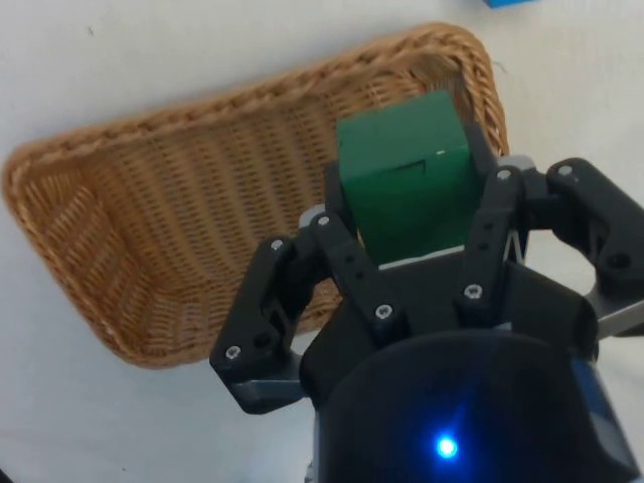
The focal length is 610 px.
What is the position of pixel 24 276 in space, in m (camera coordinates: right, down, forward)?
(-0.234, 0.019, 0.482)

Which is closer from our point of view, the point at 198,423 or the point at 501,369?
the point at 501,369

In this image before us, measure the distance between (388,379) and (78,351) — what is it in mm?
478

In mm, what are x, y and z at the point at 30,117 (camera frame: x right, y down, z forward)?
(-192, -88, 404)

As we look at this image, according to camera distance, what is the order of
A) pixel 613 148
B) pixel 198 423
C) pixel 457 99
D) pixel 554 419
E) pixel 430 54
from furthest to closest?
pixel 198 423
pixel 613 148
pixel 457 99
pixel 430 54
pixel 554 419

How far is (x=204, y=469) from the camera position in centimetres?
64.6

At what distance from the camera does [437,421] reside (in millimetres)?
106

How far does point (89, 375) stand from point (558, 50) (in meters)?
0.461

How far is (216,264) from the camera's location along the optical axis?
468 millimetres

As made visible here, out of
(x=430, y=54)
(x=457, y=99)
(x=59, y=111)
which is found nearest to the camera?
(x=430, y=54)

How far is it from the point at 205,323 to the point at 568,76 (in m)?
0.307

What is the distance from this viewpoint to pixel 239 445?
0.624 m

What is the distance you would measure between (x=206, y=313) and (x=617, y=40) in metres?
0.339

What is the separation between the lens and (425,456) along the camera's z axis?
0.336 ft

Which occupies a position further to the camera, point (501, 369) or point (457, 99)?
point (457, 99)

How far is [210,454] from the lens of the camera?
631 millimetres

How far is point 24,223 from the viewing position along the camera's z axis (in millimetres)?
377

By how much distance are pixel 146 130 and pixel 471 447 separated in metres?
0.296

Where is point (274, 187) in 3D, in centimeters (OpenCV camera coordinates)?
(-3.5, -4.6, 42.9)

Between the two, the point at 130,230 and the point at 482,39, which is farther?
the point at 130,230

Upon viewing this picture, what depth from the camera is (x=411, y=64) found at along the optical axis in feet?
1.210

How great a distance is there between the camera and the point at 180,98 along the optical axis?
40.0cm

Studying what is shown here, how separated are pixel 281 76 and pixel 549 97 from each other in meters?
0.190
